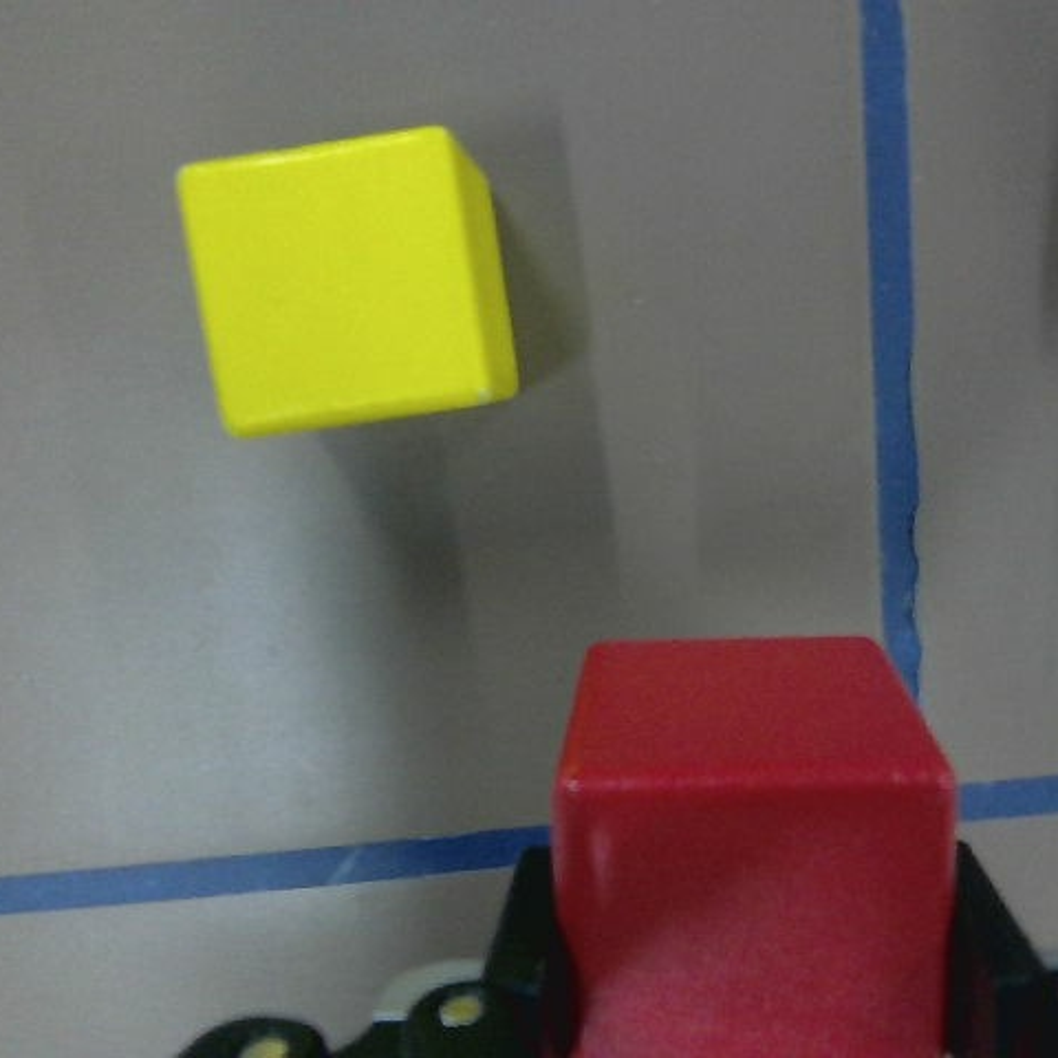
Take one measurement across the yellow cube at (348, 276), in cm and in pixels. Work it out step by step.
Real size ≈ 5.0 cm
Endpoints: (327, 141), (371, 422)
Apparent size = √((371 − 327)² + (422 − 141)²) = 284 px
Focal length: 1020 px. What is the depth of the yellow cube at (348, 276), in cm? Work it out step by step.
Distance = focal length × real size / apparent size = 1020 × 5.0 / 284 = 18.0 cm
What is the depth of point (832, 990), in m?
0.13
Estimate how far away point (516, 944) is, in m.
0.13
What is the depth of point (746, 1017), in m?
0.13
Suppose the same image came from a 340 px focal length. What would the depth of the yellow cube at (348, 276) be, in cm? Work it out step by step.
Distance = focal length × real size / apparent size = 340 × 5.0 / 284 = 6.0 cm
